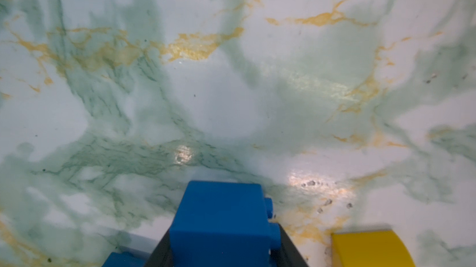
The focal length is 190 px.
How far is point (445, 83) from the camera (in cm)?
8.4
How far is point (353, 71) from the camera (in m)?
0.086
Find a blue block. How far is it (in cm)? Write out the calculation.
Location: (225, 236)
Opposite edges: (170, 236), (280, 242)
Apparent size = √((280 − 170)² + (242 − 236)²) = 110 px
Real size ≈ 4.5 cm
Depth = focal length × real size ÷ apparent size = 190 × 4.5 ÷ 110 = 7.8 cm
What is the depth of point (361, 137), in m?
0.093
